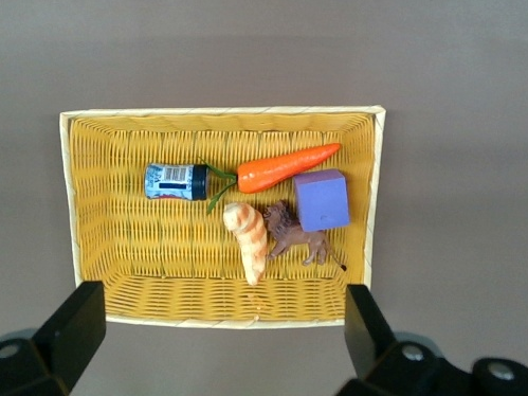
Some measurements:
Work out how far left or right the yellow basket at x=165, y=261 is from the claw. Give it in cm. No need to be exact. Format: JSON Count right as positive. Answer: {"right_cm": -11}
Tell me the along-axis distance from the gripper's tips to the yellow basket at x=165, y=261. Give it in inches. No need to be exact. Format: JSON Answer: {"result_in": 15}
